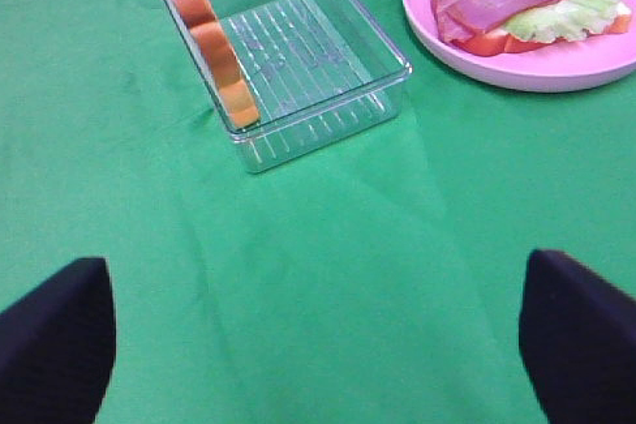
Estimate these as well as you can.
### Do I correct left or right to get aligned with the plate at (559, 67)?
right

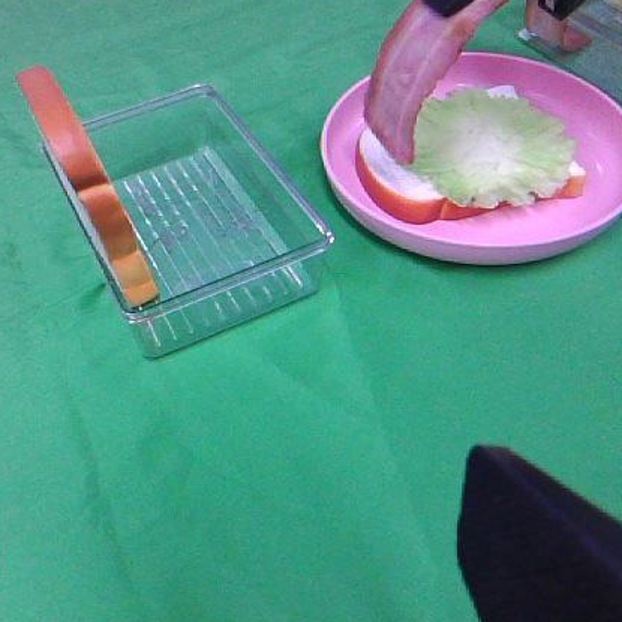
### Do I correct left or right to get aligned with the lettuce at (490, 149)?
right

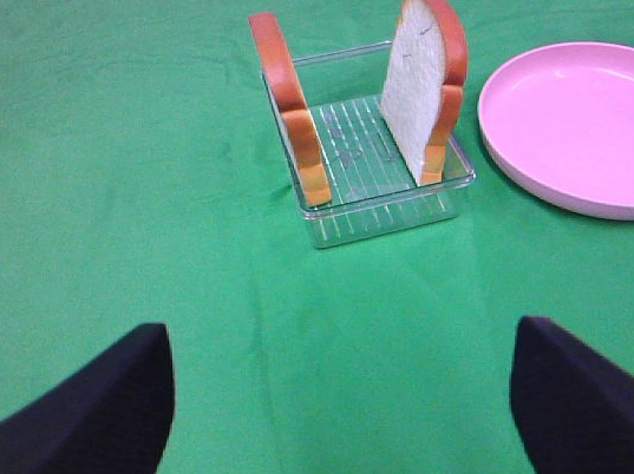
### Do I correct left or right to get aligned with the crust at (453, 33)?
right

